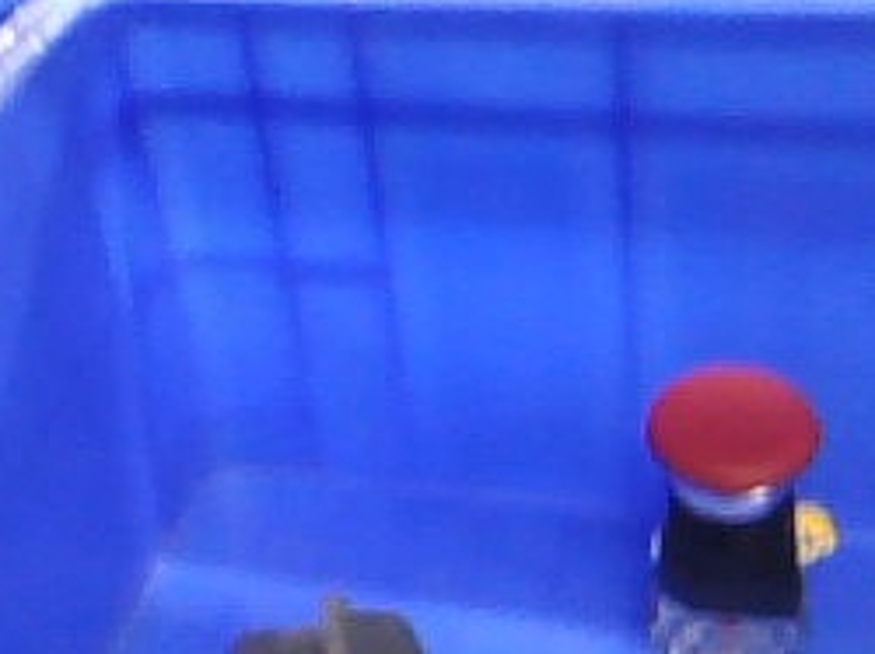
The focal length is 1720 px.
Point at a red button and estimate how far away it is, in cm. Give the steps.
Location: (733, 428)
Edge pixels: (649, 430), (820, 430)
Apparent size = 820 - 649 = 171 px
Real size: about 3.8 cm
Distance from the camera = focal length * real size / apparent size = 1720 * 3.8 / 171 = 38.2 cm
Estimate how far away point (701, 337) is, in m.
0.439
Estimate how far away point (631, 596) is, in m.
0.459
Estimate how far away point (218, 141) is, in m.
0.449
